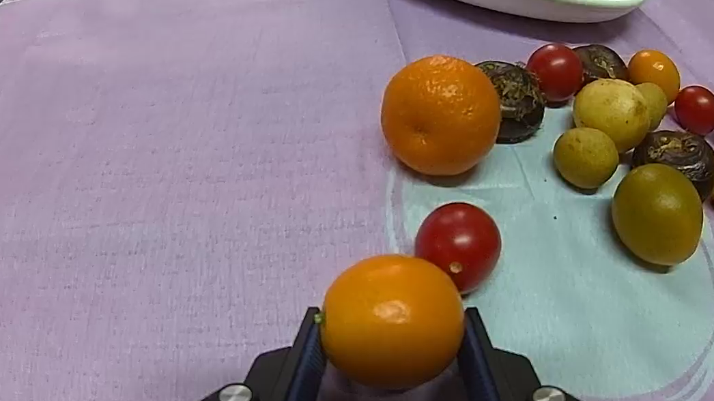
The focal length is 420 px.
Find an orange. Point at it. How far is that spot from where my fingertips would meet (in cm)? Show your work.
Where the fingertips would meet: at (389, 320), depth ≈ 13.1 cm
Orange: at (441, 106), depth ≈ 14.0 cm
Forward = object depth - fingertip depth = 14.0 - 13.1 = 0.9 cm
Right of the fingertips ≈ 1.8 cm
Down from the fingertips ≈ -7.1 cm
Total distance = √(forward² + right² + down²) = √(0.9² + 1.8² + (-7.1)²) = 7.4 cm
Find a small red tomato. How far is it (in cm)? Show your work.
Pixel: (457, 238)
Edges: (428, 215), (492, 268)
Apparent span = √((492 - 428)² + (268 - 215)²) = 83 px
Actual span ≈ 2.5 cm
Depth = focal length · actual span / apparent span = 420 · 2.5 / 83 = 12.7 cm
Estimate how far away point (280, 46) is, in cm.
21.1
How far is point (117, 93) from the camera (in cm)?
18.3
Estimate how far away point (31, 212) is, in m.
0.137
